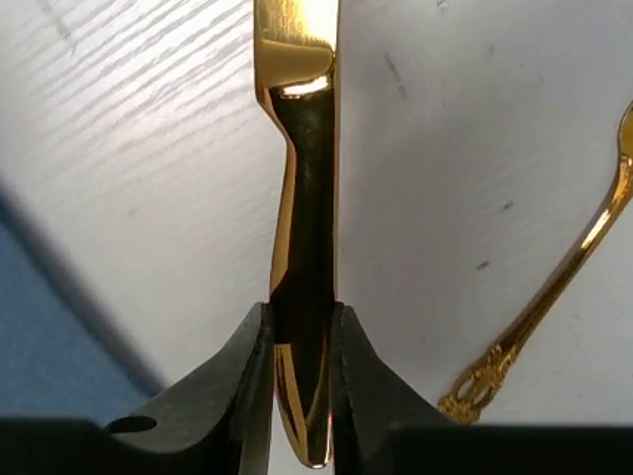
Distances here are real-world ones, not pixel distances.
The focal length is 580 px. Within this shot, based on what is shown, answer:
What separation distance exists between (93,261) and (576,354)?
175 mm

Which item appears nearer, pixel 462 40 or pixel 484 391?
pixel 462 40

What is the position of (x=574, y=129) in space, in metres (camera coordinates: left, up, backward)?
(-0.081, 0.034, -0.180)

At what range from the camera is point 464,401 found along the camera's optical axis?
0.698ft

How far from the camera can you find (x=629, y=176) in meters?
0.183

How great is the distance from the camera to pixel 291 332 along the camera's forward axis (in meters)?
0.141

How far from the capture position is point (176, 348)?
8.35 inches

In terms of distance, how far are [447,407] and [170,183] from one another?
0.129 meters

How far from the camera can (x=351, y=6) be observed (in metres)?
0.173

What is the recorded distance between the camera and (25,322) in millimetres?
206

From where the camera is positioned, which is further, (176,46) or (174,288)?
(174,288)

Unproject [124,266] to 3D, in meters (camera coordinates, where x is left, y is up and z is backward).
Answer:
(0.067, -0.010, -0.203)

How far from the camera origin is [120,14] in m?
0.177

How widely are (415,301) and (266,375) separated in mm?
104

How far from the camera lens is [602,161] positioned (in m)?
0.183

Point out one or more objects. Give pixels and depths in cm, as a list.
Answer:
- gold knife (298,84): 12.1 cm
- gold fork (626,188): 18.4 cm

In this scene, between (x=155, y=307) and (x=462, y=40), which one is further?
(x=155, y=307)

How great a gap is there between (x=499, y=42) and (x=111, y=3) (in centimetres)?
11.7
